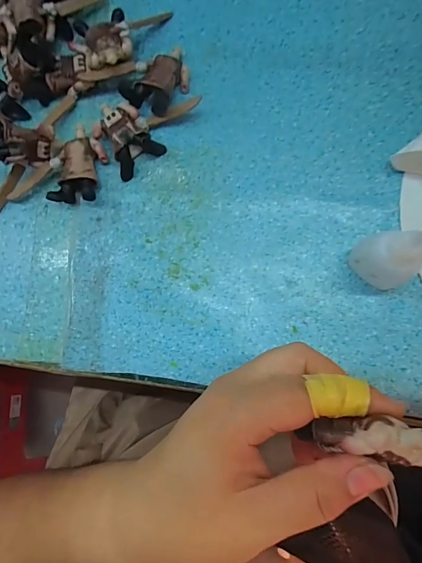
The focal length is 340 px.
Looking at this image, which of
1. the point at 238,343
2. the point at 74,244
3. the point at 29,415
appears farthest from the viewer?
the point at 29,415

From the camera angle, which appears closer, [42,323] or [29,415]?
[42,323]

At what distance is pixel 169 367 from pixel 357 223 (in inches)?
6.45

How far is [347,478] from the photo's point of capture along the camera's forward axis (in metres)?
0.135

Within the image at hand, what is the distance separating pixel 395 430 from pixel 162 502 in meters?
0.101

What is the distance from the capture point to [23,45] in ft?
0.811

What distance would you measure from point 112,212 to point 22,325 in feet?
0.351

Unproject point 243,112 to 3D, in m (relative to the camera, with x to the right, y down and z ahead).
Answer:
(0.025, -0.128, 0.258)

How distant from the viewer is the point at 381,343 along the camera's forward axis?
0.729ft

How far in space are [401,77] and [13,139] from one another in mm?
278

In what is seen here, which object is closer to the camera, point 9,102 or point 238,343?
point 238,343

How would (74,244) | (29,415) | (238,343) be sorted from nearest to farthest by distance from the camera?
(238,343), (74,244), (29,415)

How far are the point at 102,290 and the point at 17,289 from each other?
0.223 ft

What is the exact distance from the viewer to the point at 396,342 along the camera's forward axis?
0.725 feet

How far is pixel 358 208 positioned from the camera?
0.775 ft

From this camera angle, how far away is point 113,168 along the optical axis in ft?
0.864

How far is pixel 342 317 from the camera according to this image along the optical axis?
22.7 cm

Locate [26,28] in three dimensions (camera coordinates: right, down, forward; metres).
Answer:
(-0.133, -0.182, 0.246)

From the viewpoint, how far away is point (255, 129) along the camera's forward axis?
0.837ft

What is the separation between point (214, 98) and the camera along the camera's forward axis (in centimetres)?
26.3

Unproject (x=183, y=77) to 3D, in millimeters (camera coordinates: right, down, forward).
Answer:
(-21, -156, 261)

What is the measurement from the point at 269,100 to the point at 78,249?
18.2cm

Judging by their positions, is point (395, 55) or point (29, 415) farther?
point (29, 415)
